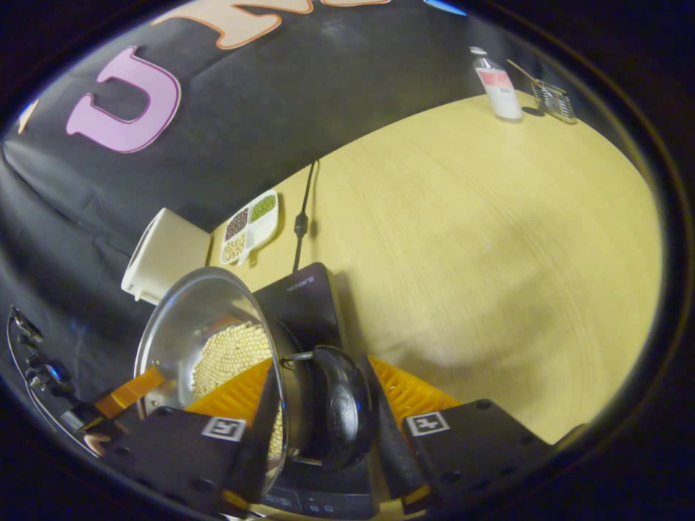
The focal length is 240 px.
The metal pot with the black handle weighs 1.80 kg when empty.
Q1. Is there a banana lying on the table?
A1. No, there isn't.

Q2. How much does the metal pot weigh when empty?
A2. 1.80 kg

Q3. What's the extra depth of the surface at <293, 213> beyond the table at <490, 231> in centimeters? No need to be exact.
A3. around 18 cm

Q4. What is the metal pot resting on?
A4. The metal pot is resting on a black electric cooktop.

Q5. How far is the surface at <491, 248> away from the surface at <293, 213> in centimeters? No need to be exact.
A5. around 33 cm

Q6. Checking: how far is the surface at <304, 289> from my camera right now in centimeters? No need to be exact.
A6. around 23 cm

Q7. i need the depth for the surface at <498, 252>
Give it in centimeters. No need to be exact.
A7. around 21 cm

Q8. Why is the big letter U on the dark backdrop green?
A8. The letter U is actually light purple, not green.

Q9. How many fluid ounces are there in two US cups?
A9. 16 fluid ounces

